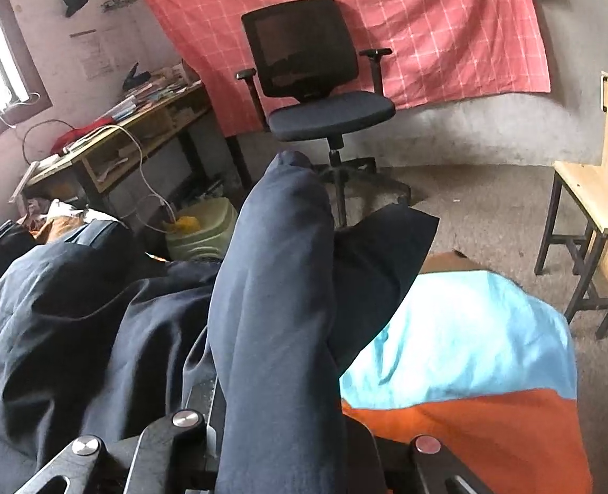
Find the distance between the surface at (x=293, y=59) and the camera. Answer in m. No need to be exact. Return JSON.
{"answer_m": 1.3}

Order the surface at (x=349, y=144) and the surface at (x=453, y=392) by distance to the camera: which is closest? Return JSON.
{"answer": "surface at (x=453, y=392)"}

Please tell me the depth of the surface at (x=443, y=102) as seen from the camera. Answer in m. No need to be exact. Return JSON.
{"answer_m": 1.5}

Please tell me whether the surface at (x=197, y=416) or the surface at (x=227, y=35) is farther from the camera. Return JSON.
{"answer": "surface at (x=227, y=35)"}

